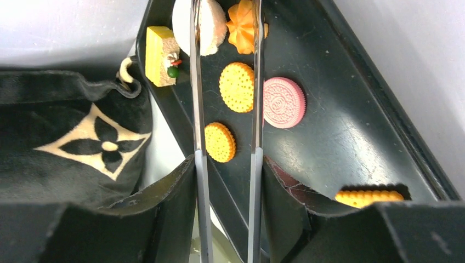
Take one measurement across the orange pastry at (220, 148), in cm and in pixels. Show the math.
True size ≈ 4.8 cm
Edge pixels: (219, 123), (221, 162)
Apparent size = √((221 − 219)² + (162 − 123)²) = 39 px
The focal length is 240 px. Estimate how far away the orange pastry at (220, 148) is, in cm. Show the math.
Depth = focal length × true size / apparent size = 240 × 4.8 / 39 = 29.5 cm
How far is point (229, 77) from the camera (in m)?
0.229
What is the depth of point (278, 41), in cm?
19.2
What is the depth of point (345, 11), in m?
0.152
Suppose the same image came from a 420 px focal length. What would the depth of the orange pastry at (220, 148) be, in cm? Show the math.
Depth = focal length × true size / apparent size = 420 × 4.8 / 39 = 51.7 cm
